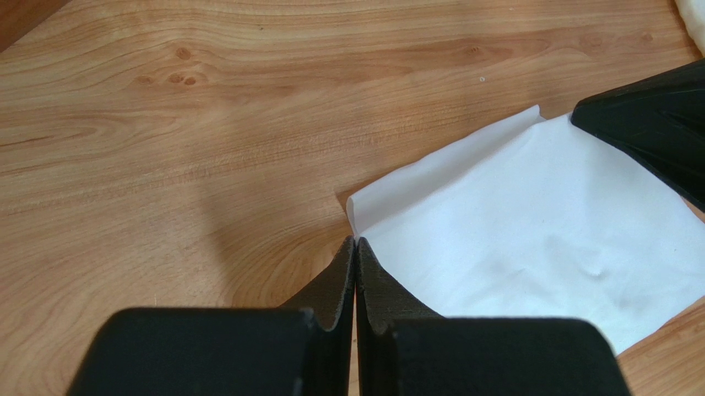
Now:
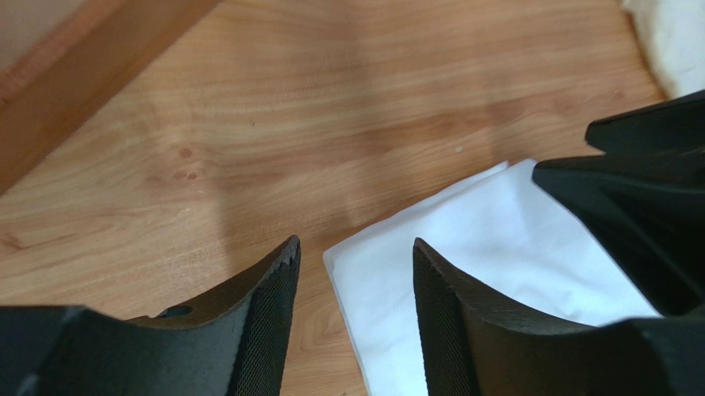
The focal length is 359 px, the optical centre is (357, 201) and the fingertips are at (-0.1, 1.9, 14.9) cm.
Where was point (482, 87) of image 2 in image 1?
[509, 14]
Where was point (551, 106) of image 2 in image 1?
[578, 43]
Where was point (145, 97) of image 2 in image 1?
out of view
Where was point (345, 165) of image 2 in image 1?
[361, 84]
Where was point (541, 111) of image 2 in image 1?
[567, 47]
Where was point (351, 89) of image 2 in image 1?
[370, 2]
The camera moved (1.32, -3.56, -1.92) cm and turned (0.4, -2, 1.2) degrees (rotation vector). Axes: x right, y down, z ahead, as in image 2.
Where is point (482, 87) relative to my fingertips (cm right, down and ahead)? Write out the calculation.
Same point in image 1: (509, 14)
Lens distortion: small
Without the rotation = (509, 14) rotated by (-0.4, 2, -1.2) degrees = (519, 11)
Parallax in y = 11 - 87 = -76 px
Pixels from centre = 11 - 201 = -190 px
Depth = (focal length × move down - pixels from centre × move ahead) / parallax = (359 × (-3.56) - (-190) × (-1.92)) / (-76) = (-1278.04 - 364.8) / (-76) = -1642.84 / (-76) = 21.6 cm
Right of the camera = (x - centre x) × depth / focal length = (482 - 357) × 21.6 / 359 = 7.5 cm
Down from the camera = (y - centre y) × depth / focal length = (87 - 201) × 21.6 / 359 = -6.9 cm
From the fingertips = (right, down, depth) - fingertips = (7.5, -6.9, 21.6) - (-0.1, 1.9, 14.9) = (7.6, -8.8, 6.7) cm
Would closing now pinch that exact spot? no
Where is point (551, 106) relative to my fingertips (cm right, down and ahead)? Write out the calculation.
Same point in image 1: (578, 43)
Lens distortion: small
Without the rotation = (578, 43) rotated by (-0.4, 2, -1.2) degrees = (591, 38)
Parallax in y = 38 - 106 = -68 px
Pixels from centre = 38 - 201 = -163 px
Depth = (focal length × move down - pixels from centre × move ahead) / parallax = (359 × (-3.56) - (-163) × (-1.92)) / (-68) = (-1278.04 - 312.96) / (-68) = -1591 / (-68) = 23.4 cm
Right of the camera ≈ 12.8 cm
Down from the camera ≈ -6.2 cm
From the fingertips = (right, down, depth) - fingertips = (12.8, -6.2, 23.4) - (-0.1, 1.9, 14.9) = (12.9, -8.1, 8.5) cm
Would closing now pinch that exact spot? no
